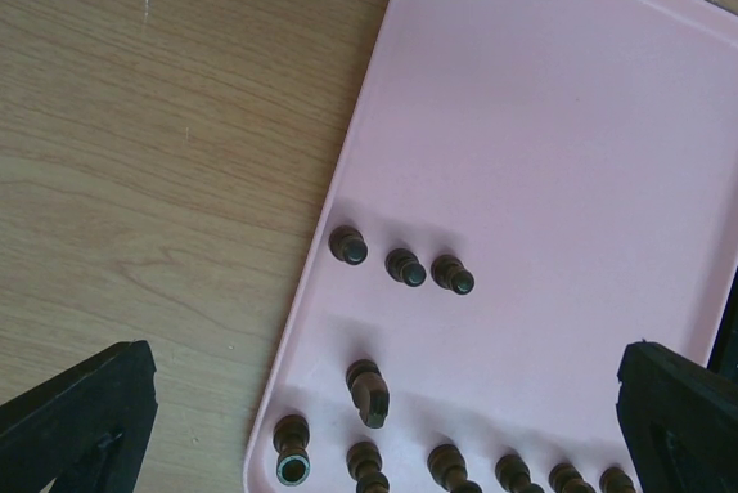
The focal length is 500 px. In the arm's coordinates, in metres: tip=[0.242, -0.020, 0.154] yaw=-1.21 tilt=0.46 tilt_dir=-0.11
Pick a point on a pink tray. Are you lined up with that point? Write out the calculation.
Pink tray: pixel (563, 124)
Spot straight below the gripper: (321, 258)
Gap right in the picture: about 0.123 m
Gap up in the picture: about 0.064 m
Picture right, in the arm's axes = (cos(yaw), sin(yaw)) = (cos(-1.21), sin(-1.21)) = (0.353, -0.936)
Picture up, in the arm's axes = (-sin(yaw), cos(yaw)) = (0.936, 0.353)
Move = gap right * picture right + gap up * picture up = 0.123 * (0.353, -0.936) + 0.064 * (0.936, 0.353) = (0.103, -0.093) m
Target = tip + move = (0.242, -0.020) + (0.103, -0.093) = (0.345, -0.113) m
Length of the move = sqrt(0.103^2 + (-0.093)^2) = 0.139 m
Lined up (within 0.02 m)? 0.139 >= 0.02, so no
